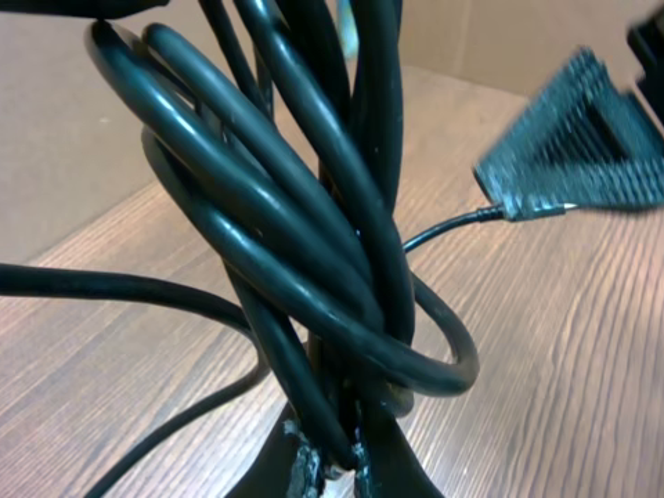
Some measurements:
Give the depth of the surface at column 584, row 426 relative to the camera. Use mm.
approx. 365 mm
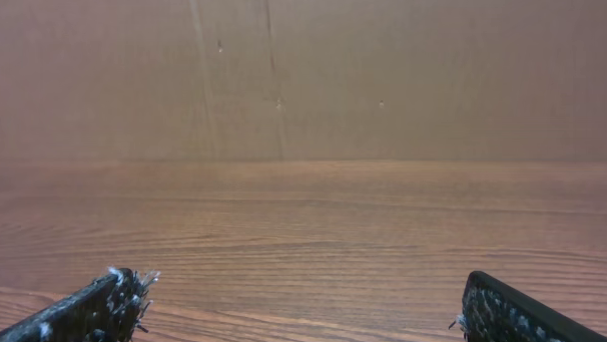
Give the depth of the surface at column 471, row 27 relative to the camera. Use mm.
approx. 502 mm
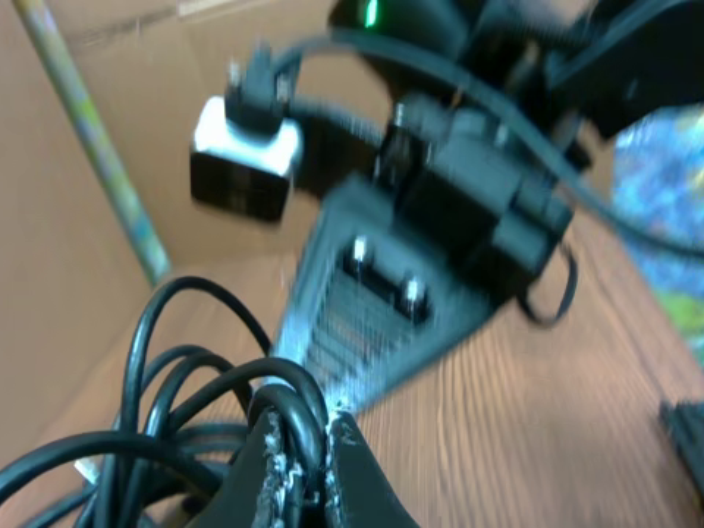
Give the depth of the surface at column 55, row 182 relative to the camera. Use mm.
approx. 700 mm
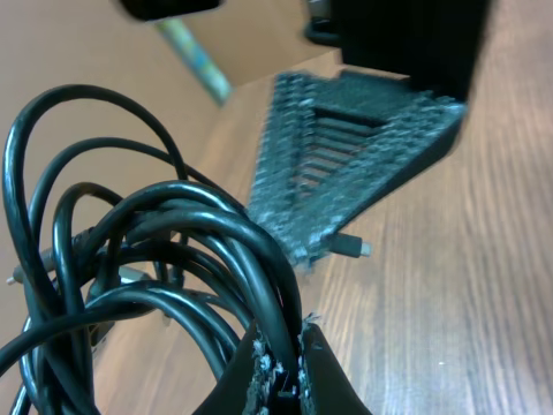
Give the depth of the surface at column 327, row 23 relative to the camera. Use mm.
approx. 133 mm
